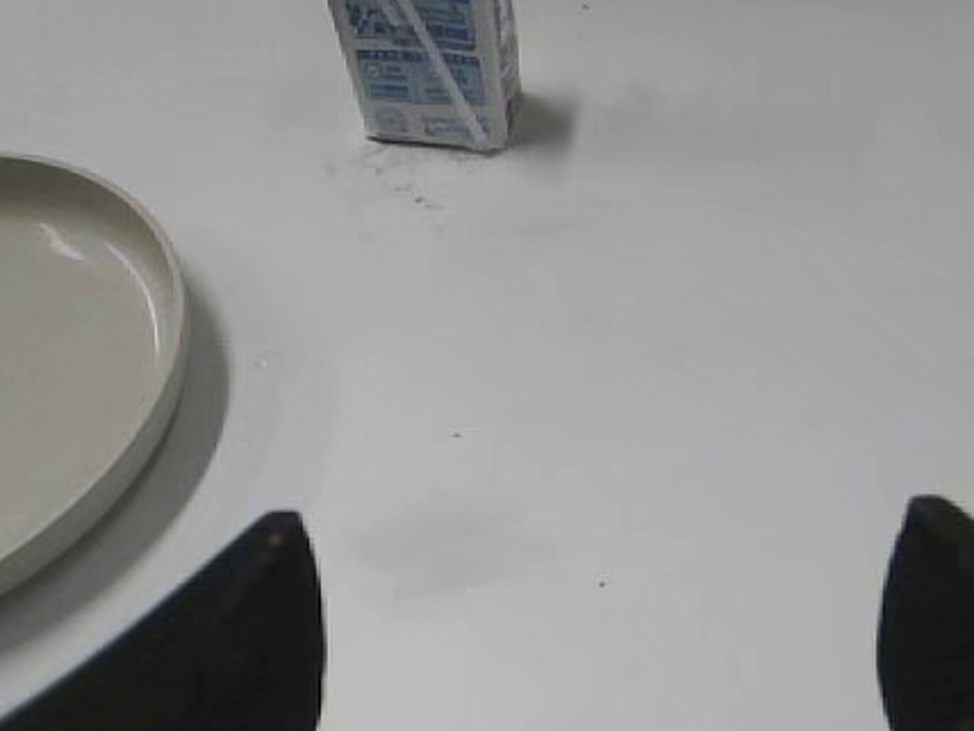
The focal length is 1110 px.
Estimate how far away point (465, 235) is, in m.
0.461
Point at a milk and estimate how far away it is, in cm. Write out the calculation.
Pixel: (419, 12)
Edges: (331, 15), (513, 1)
Apparent span = sqrt((513 - 331)**2 + (15 - 1)**2) = 183 px
Real span ~ 6.9 cm
Depth = focal length * real span / apparent span = 1110 * 6.9 / 183 = 41.9 cm
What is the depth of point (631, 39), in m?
0.537
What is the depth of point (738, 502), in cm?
37.5
